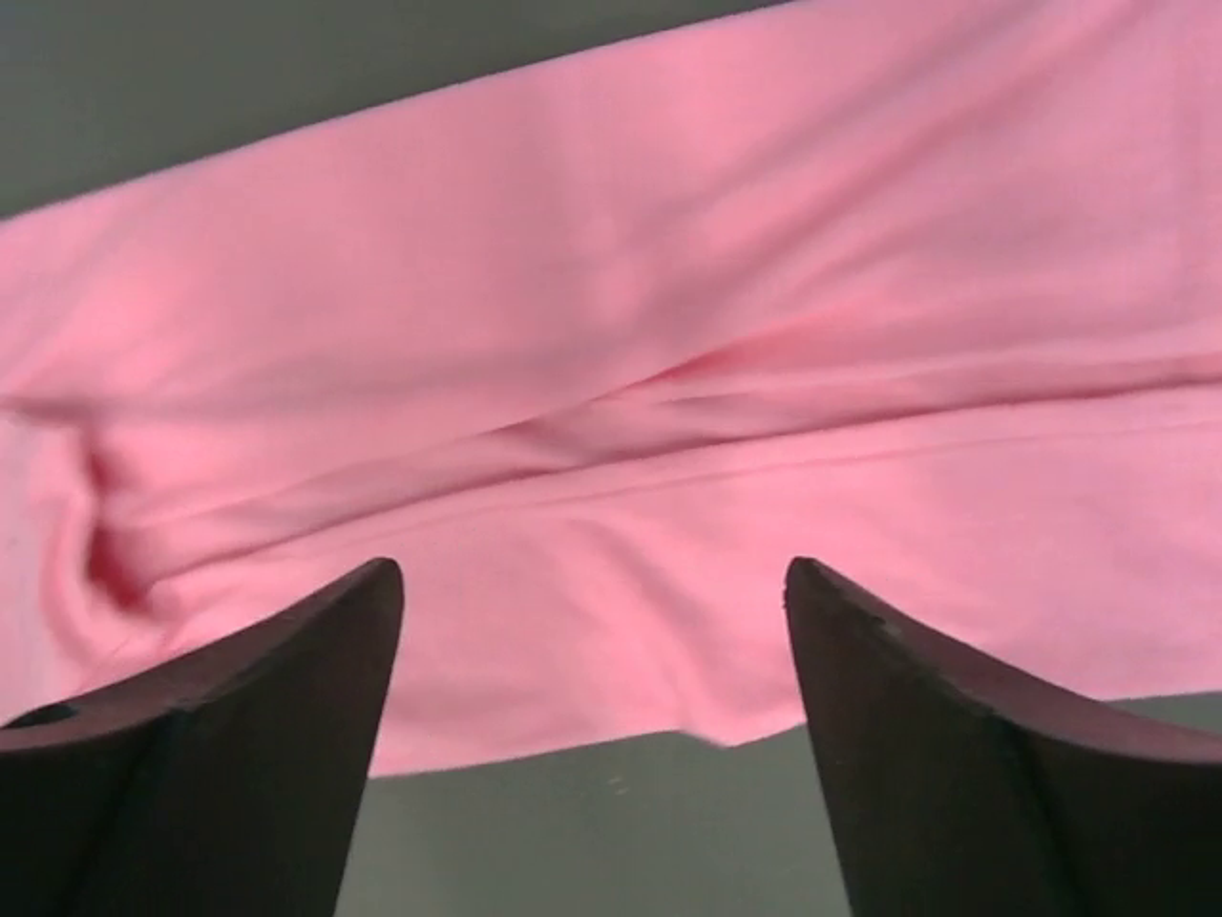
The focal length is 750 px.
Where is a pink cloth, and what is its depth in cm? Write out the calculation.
Position in the image: (592, 335)
Endpoints: (584, 54), (643, 732)
Size in the image = sqrt((643 - 584)^2 + (732 - 54)^2) = 681 px
Physical size: about 22.0 cm
Depth = focal length * physical size / size in the image = 750 * 22.0 / 681 = 24.2 cm
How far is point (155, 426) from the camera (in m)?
0.257
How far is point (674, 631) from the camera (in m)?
0.255
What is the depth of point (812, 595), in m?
0.128
